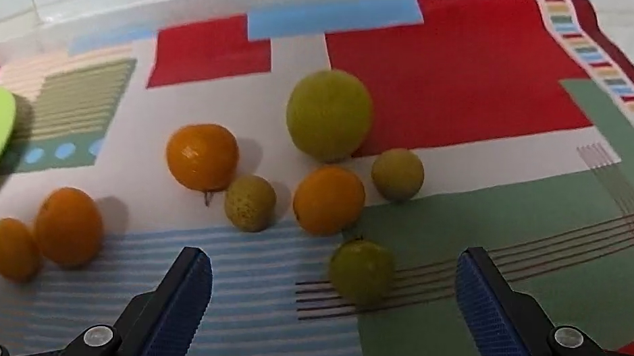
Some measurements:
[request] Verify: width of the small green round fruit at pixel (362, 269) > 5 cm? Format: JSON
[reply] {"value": false}
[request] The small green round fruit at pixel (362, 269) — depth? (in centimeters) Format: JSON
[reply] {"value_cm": 16.2}
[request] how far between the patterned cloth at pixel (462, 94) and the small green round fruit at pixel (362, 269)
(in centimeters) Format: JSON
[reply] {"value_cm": 16.8}
